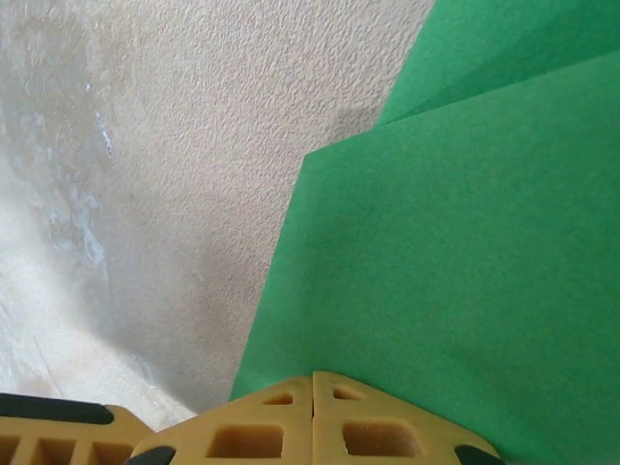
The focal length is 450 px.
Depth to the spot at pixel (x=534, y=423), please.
Roughly 6.1 centimeters.
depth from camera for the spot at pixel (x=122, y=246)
Roughly 13.0 centimeters.
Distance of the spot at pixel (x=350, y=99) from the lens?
Roughly 6.8 centimeters.
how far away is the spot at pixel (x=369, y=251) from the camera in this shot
Roughly 7.1 centimeters.
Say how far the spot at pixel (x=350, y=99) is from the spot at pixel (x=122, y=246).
Roughly 9.1 centimeters.
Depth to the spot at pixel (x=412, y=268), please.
Roughly 6.7 centimeters.
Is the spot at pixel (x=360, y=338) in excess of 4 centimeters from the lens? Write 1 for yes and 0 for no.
1
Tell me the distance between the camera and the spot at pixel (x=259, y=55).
Roughly 7.6 centimeters.
